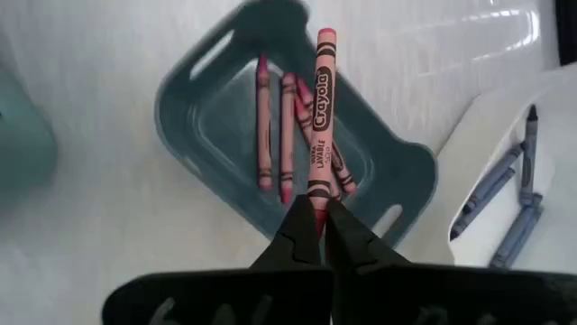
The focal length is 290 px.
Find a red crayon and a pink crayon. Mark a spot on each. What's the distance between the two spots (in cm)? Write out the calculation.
Red crayon: at (337, 161), depth ≈ 21.5 cm
Pink crayon: at (263, 80), depth ≈ 20.0 cm
Offset across the image ≈ 7.6 cm
Depth offset = 21.5 - 20.0 = 1.5 cm
Straight-line distance = sqrt(offset across the image^2 + depth offset^2) = sqrt(7.6^2 + 1.5^2) = 7.7 cm
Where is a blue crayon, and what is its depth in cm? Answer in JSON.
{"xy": [496, 172], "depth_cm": 25.5}
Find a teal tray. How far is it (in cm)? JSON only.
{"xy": [207, 97], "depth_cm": 19.6}
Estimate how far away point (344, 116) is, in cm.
21.5
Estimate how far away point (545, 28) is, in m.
0.288
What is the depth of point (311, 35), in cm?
23.2
